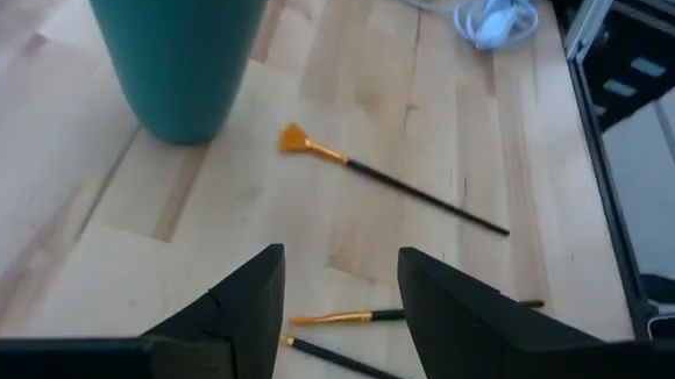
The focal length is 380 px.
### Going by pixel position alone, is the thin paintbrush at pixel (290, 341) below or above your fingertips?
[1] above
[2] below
2

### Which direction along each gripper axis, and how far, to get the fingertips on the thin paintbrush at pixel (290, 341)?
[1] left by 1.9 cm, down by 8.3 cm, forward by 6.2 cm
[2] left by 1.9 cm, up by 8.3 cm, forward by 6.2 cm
1

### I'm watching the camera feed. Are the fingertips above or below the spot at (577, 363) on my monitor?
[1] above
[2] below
1

